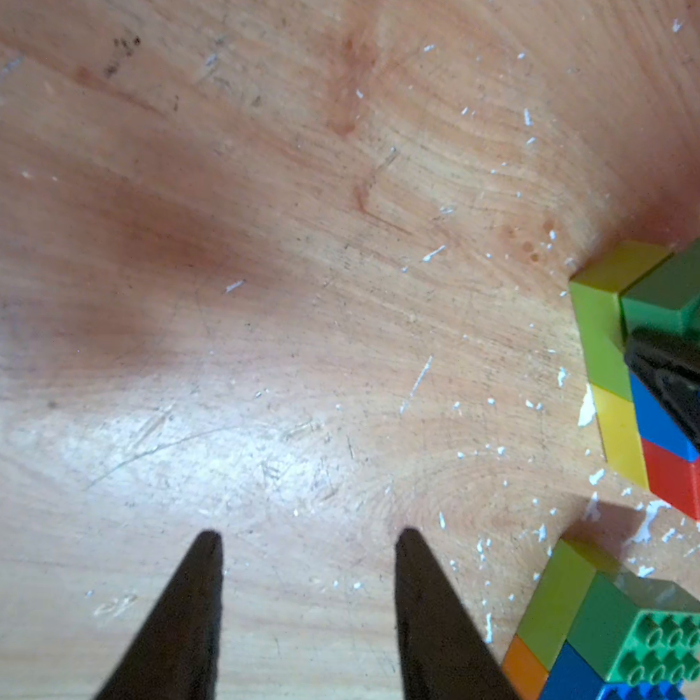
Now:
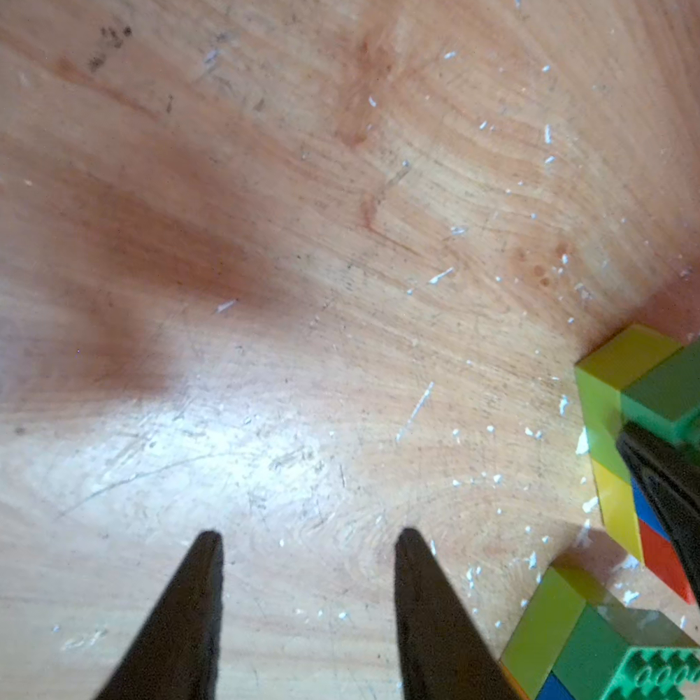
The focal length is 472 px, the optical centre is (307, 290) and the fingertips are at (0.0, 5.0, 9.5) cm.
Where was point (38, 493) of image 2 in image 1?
[70, 463]
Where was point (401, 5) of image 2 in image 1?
[381, 4]
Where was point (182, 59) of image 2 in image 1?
[185, 63]
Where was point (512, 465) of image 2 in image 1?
[515, 437]
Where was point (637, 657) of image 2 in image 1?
[648, 620]
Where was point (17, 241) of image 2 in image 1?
[46, 231]
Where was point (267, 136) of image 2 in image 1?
[264, 128]
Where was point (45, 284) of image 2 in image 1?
[71, 269]
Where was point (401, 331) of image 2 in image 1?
[398, 307]
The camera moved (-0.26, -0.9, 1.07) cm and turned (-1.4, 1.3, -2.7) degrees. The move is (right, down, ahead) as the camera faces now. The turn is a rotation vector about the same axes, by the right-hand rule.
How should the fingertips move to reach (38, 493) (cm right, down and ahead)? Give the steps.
Same point in image 1: (70, 463)
Lens distortion: small
Without the rotation = (70, 463) rotated by (1.4, -1.3, 2.7) degrees = (51, 440)
Shift in y = 440 − 493 = -53 px
Pixels from centre = 440 − 290 = 150 px
Depth = (focal length × move down − pixels from centre × move ahead) ÷ shift = (472 × (-0.9) − 150 × 1.07) ÷ (-53) = (-424.8 − 160.5) ÷ (-53) = -585.3 ÷ (-53) = 11.0 cm
Right of the camera ≈ -6.3 cm
Down from the camera ≈ 4.4 cm
From the fingertips = (right, down, depth) − fingertips = (-6.3, 4.4, 11.0) − (0.0, 5.0, 9.5) = (-6.3, -0.6, 1.5) cm
Is that point where the fingertips would close? no
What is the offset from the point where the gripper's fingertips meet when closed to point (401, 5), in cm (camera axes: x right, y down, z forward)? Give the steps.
Same point in image 1: (381, 4)
Lens distortion: small, but non-square pixels can throw off triangulation
Depth ≈ 11.7 cm
Right of the camera ≈ 2.3 cm
Down from the camera ≈ -6.6 cm
From the fingertips = (right, down, depth) − fingertips = (2.3, -6.6, 11.7) − (0.0, 5.0, 9.5) = (2.3, -11.6, 2.2) cm
Is that point where the fingertips would close? no
